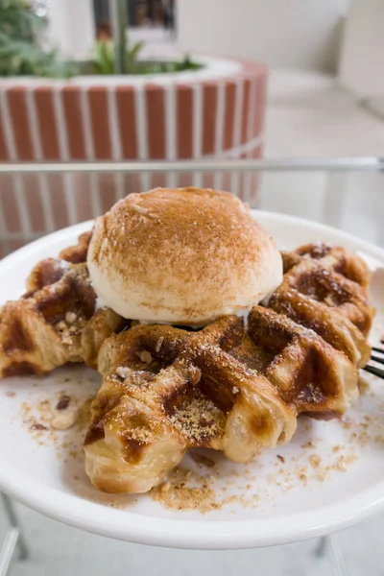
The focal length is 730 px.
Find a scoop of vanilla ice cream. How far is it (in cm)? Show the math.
Location: (181, 257)
Opposite edges: (89, 255), (281, 261)
Apparent span = √((281 − 89)² + (261 − 255)²) = 192 px
True span ≈ 6.7 cm
Depth = focal length × true span / apparent span = 730 × 6.7 / 192 = 25.5 cm
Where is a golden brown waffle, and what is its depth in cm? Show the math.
Location: (207, 395)
Opposite edges: (88, 429), (344, 356)
Apparent span = √((344 − 88)² + (429 − 356)²) = 266 px
True span ≈ 8.7 cm
Depth = focal length × true span / apparent span = 730 × 8.7 / 266 = 23.9 cm
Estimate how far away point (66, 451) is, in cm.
23.5
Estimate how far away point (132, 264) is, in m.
0.252
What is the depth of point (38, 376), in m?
0.262
